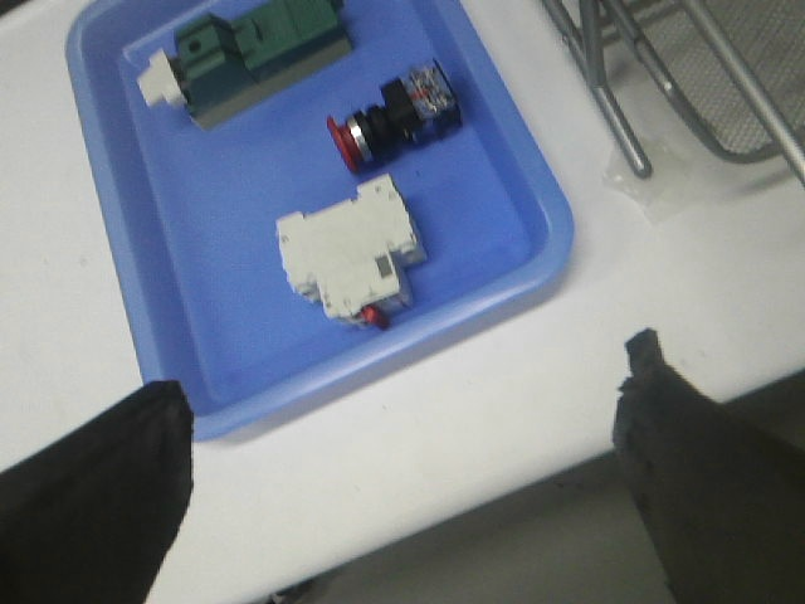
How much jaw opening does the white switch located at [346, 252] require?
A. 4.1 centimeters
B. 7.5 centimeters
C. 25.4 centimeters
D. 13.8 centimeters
B
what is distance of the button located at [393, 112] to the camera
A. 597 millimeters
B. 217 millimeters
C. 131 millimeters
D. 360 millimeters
D
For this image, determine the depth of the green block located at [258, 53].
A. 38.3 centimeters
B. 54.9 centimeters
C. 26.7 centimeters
A
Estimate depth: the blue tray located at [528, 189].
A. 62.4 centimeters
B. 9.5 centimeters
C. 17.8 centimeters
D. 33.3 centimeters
D
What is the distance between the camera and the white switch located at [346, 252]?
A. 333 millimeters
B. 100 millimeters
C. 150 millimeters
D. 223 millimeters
A
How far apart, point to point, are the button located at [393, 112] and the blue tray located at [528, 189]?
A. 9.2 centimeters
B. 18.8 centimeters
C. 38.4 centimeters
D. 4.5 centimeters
A
